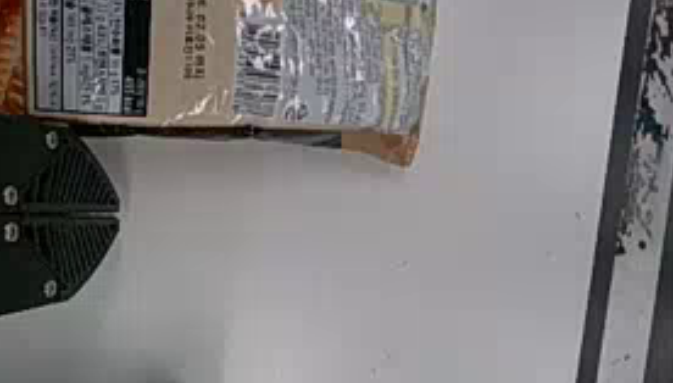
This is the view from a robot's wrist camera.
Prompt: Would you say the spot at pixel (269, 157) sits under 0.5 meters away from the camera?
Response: yes

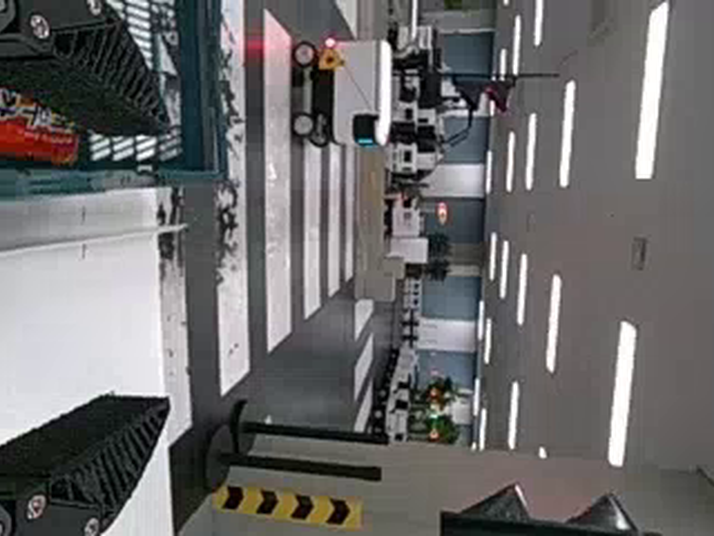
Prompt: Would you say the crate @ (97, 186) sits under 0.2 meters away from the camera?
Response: no

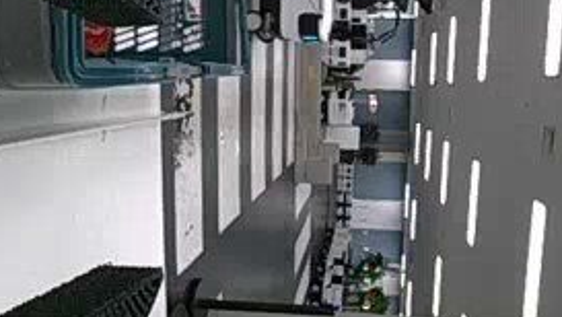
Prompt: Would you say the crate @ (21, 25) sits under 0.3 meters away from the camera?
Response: yes

